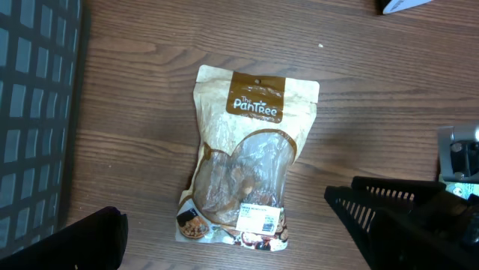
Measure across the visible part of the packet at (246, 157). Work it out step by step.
Actual span ≈ 21.7 cm
Edges: (235, 244), (258, 76)
Span in the image = √((258 - 235)² + (244 - 76)²) = 170 px
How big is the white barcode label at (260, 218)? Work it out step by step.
Actual span ≈ 4.7 cm
Edges: (239, 216), (277, 221)
Span in the image = √((277 - 239)² + (221 - 216)²) = 38 px
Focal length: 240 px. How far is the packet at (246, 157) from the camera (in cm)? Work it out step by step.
Distance = focal length × actual span / span in the image = 240 × 21.7 / 170 = 30.6 cm
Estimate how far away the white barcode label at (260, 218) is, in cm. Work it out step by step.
Distance = focal length × actual span / span in the image = 240 × 4.7 / 38 = 29.7 cm
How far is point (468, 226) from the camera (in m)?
0.174
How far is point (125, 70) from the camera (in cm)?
31.6
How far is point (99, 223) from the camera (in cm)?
8.0
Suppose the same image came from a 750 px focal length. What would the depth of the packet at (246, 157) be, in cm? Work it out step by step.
Distance = focal length × actual span / span in the image = 750 × 21.7 / 170 = 95.7 cm
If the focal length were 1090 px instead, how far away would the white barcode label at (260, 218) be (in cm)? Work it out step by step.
Distance = focal length × actual span / span in the image = 1090 × 4.7 / 38 = 134.8 cm
